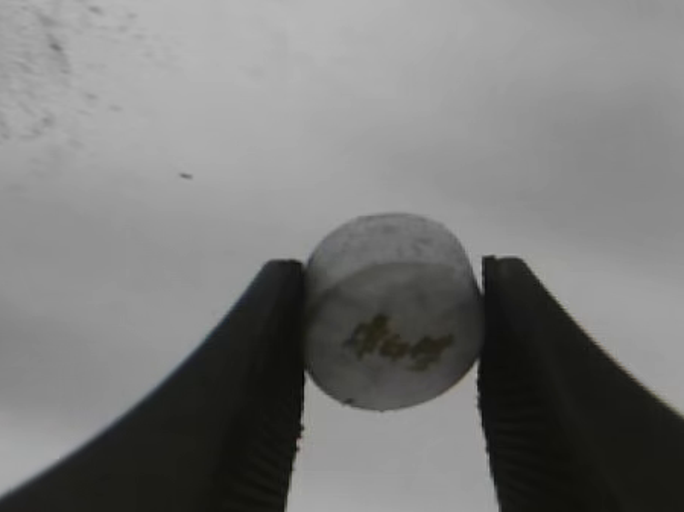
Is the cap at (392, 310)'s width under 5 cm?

yes

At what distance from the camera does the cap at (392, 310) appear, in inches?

4.3 in

